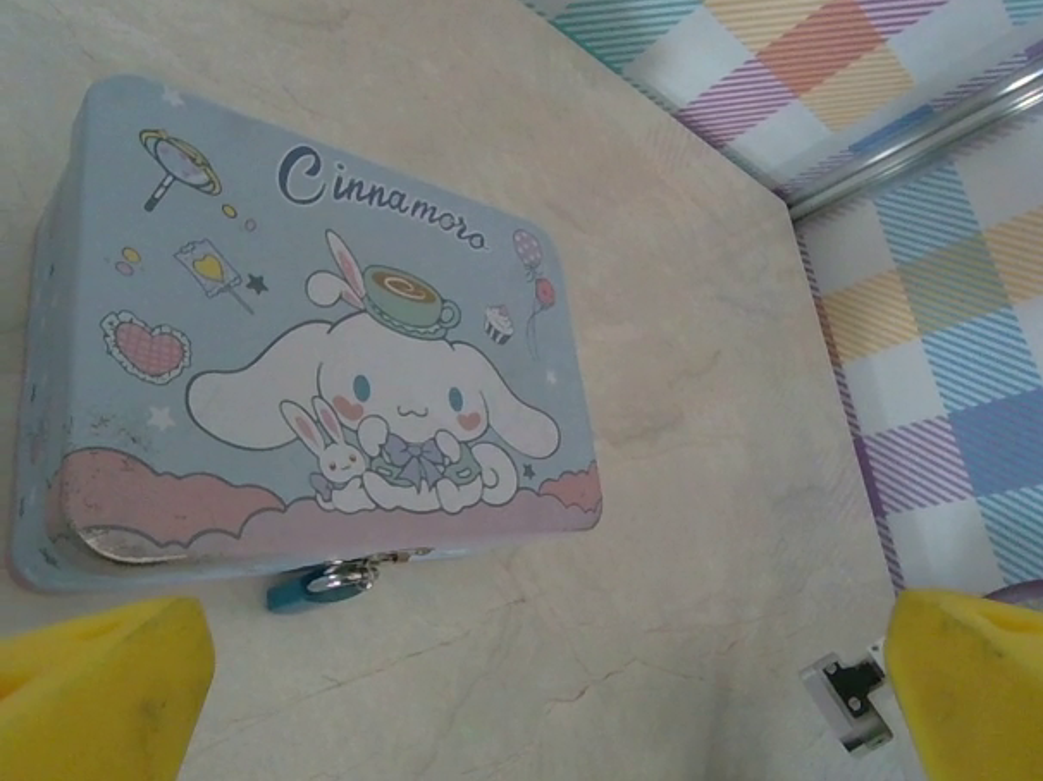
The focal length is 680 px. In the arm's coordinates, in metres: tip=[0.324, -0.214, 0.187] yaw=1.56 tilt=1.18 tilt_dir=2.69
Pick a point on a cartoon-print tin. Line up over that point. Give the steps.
Cartoon-print tin: at (300, 353)
Where the gripper would land: (128, 707)
Error right in the picture ~ -0.004 m
Error up in the picture ~ 0.082 m
Picture right, in the arm's axes = (cos(yaw), sin(yaw)) = (cos(1.56), sin(1.56)) = (0.011, 1.000)
Picture up, in the arm's axes = (-sin(yaw), cos(yaw)) = (-1.000, 0.011)
Move = error right * picture right + error up * picture up = -0.004 * (0.011, 1.000) + 0.082 * (-1.000, 0.011) = (-0.082, -0.003) m
New position = tip + move = (0.324, -0.214) + (-0.082, -0.003) = (0.242, -0.217) m
Length of the move = sqrt((-0.082)**2 + (-0.003)**2) = 0.082 m
Lined up before moving (within 0.02 m)? 0.082 >= 0.02, so no
